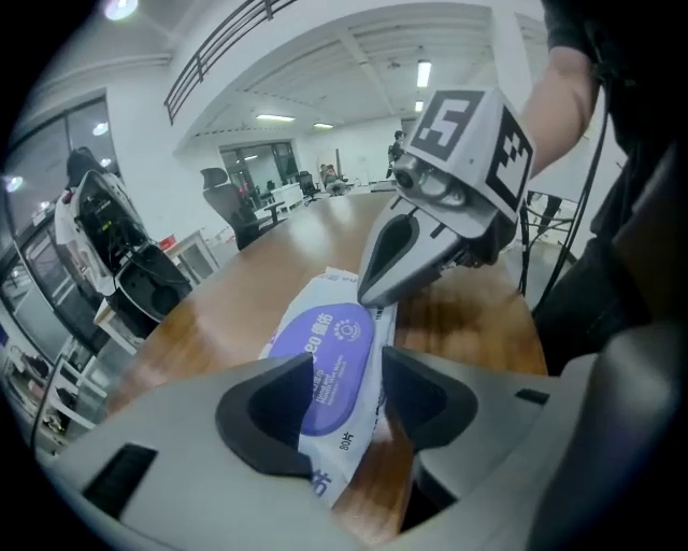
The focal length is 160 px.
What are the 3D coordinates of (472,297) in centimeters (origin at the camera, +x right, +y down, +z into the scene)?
(14.1, 2.9, 15.4)

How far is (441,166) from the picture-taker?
0.270 feet

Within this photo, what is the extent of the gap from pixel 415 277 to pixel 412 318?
60mm

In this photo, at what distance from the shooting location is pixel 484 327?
12.5cm

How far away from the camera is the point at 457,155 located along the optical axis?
71 millimetres

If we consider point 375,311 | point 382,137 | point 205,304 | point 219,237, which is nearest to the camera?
point 375,311

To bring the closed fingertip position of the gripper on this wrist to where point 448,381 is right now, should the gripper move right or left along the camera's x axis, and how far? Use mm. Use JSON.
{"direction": "right", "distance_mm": 33}

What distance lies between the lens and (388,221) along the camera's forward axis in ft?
0.509

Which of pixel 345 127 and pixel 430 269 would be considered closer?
pixel 430 269

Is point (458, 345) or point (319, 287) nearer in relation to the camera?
point (458, 345)

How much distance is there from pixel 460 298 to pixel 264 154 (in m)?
5.837

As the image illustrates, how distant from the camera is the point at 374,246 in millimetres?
158

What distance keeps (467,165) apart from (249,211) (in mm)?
1721

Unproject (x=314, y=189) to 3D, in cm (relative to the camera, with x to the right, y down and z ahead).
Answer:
(-102.3, -260.1, 477.6)

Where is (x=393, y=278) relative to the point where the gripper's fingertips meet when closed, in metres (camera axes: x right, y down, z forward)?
(0.030, -0.048, 0.017)

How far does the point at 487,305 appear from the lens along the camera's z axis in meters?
0.141

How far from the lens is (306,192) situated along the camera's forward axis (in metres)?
4.708

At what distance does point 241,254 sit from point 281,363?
412 mm

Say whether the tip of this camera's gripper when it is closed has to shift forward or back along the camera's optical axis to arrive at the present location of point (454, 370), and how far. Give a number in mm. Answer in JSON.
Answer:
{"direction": "back", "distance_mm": 54}

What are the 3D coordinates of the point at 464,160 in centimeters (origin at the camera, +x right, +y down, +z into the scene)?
(6.7, -6.3, 6.9)

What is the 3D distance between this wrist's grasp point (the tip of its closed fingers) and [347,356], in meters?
0.014

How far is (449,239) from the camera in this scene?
0.324 ft

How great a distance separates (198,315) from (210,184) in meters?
1.431

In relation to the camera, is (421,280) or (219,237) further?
(219,237)

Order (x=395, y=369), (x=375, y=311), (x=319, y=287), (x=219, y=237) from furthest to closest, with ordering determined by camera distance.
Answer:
(x=219, y=237) → (x=319, y=287) → (x=375, y=311) → (x=395, y=369)

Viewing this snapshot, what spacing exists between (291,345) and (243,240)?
4.504 feet

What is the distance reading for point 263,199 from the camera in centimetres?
430.4
